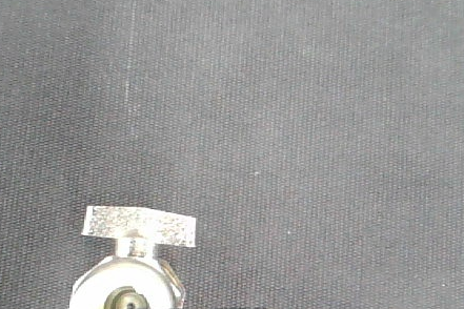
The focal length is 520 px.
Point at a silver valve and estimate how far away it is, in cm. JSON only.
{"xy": [133, 280], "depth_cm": 19.0}
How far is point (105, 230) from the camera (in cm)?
22.0
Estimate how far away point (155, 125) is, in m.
0.28
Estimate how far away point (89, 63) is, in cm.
27.9
